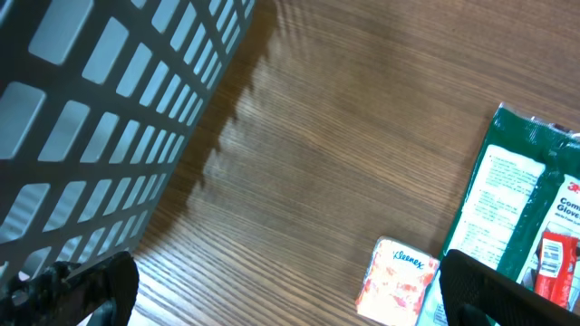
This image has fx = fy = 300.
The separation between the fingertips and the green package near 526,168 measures 29.3 centimetres.
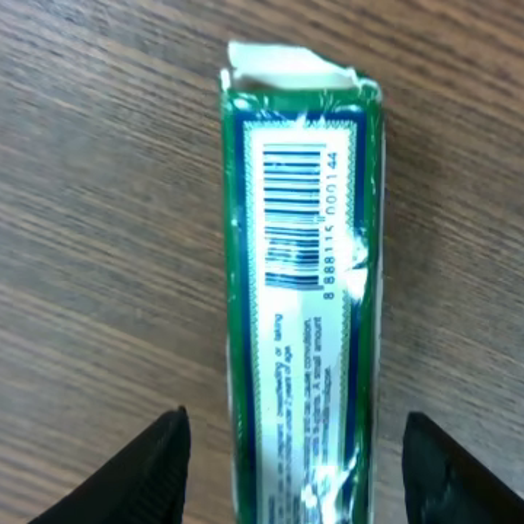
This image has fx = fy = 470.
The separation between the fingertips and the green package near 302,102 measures 6.3 centimetres.
